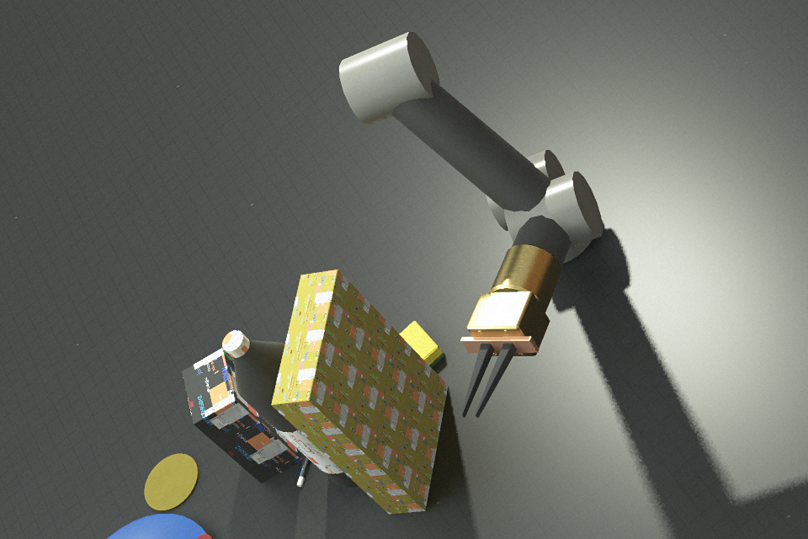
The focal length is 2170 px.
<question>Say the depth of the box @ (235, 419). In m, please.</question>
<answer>approx. 2.85 m</answer>
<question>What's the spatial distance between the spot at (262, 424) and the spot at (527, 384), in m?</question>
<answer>approx. 0.36 m</answer>
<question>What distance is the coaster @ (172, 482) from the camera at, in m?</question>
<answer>approx. 3.04 m</answer>
